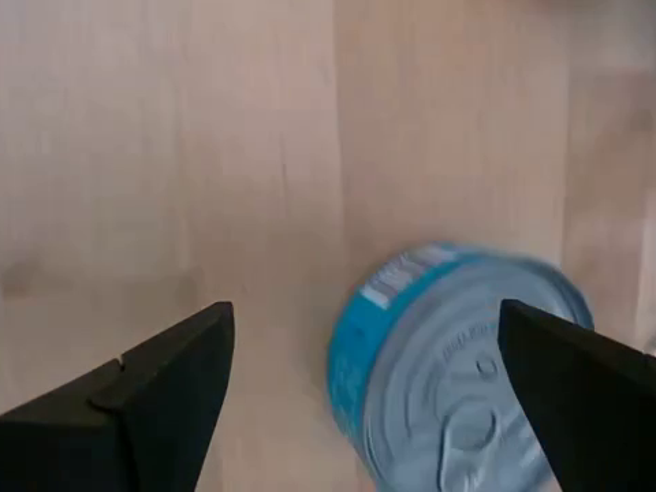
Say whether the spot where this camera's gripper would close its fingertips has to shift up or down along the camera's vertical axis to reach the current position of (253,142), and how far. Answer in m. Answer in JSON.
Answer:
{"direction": "up", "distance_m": 0.047}

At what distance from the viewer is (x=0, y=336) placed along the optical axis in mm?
113

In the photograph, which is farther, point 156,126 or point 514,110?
point 514,110

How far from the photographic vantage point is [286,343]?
0.462ft

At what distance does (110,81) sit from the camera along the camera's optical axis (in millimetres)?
112

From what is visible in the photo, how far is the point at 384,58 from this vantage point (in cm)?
13.6

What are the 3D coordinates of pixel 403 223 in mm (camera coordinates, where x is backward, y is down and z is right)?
(-148, -8, 25)

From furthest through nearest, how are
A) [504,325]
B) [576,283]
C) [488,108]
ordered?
1. [576,283]
2. [488,108]
3. [504,325]

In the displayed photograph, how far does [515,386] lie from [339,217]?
69 mm

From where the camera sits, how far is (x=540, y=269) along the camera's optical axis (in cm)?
13.7

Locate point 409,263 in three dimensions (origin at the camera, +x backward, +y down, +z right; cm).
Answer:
(-14.1, 0.5, 2.6)

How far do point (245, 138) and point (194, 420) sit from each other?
0.250ft

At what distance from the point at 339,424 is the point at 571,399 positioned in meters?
0.083

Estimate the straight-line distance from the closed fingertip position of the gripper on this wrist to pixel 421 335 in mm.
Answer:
23

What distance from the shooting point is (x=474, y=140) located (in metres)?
0.153

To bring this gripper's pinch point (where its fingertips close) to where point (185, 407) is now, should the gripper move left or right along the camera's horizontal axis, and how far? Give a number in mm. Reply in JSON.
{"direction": "left", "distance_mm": 36}

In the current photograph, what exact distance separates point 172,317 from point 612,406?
10.6 centimetres

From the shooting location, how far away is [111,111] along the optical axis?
113 mm

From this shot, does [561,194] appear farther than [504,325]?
Yes

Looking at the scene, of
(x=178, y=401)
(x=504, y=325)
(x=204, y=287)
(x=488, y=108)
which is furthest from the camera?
(x=488, y=108)

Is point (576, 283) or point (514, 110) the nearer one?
point (514, 110)

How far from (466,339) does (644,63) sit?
14.0cm

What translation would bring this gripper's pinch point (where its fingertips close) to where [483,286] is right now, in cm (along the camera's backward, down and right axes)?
(-2.0, -0.6, 3.4)

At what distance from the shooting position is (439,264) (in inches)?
5.18

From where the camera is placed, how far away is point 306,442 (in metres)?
0.149

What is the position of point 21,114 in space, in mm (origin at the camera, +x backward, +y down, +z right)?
(-106, -32, -74)

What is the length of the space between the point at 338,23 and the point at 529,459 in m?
0.151
